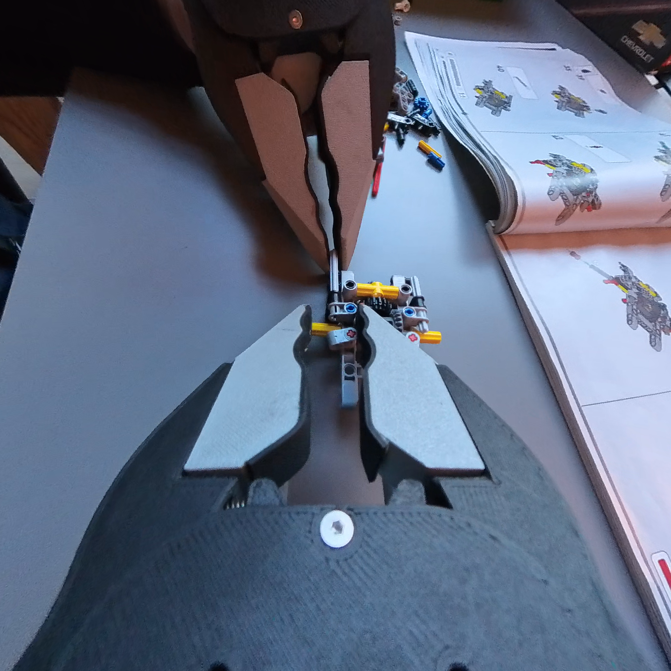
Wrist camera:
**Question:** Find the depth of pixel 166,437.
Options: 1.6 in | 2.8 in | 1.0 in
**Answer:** 2.8 in

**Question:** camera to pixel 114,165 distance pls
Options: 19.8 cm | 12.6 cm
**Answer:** 19.8 cm

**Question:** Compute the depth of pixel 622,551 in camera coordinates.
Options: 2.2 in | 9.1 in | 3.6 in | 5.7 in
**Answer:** 5.7 in

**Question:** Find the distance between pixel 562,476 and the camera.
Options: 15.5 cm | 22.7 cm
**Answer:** 15.5 cm

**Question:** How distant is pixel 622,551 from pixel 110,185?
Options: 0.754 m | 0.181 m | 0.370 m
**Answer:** 0.370 m

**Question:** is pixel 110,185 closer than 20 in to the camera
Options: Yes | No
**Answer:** Yes

